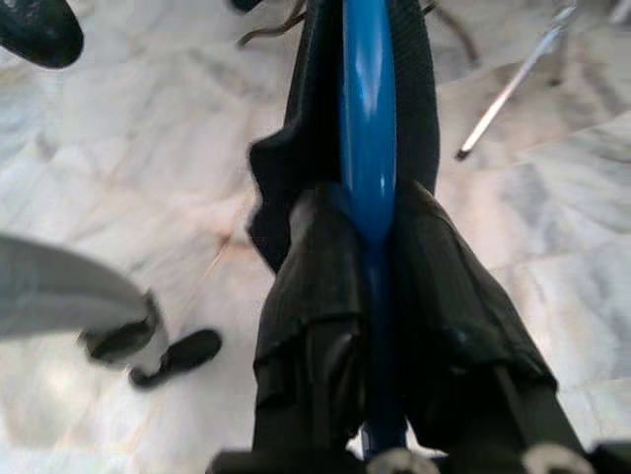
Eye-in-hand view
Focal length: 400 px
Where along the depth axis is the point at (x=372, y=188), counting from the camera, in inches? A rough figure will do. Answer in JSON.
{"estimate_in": 3}
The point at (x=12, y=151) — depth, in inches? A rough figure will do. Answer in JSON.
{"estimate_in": 44}
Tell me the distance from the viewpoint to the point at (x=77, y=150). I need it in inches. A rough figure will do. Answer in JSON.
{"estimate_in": 44}
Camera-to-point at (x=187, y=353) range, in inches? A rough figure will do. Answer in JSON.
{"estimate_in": 32}
